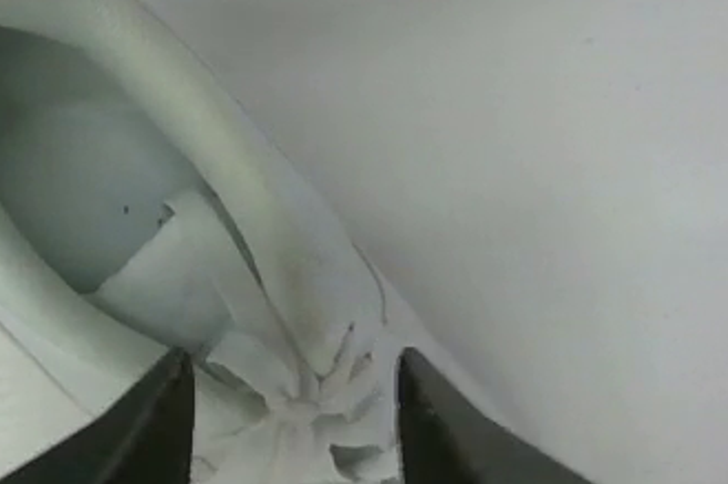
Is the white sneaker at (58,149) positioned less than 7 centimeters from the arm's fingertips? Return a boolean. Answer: False
